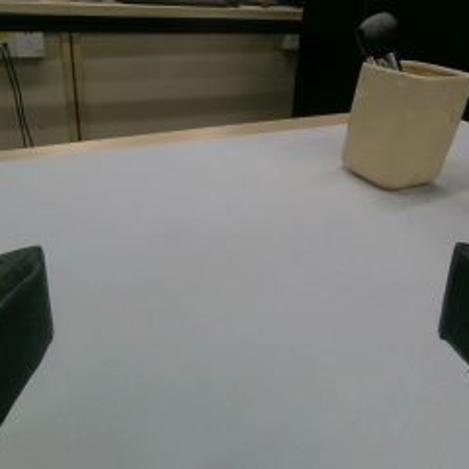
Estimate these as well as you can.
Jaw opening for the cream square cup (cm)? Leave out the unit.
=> 10.0
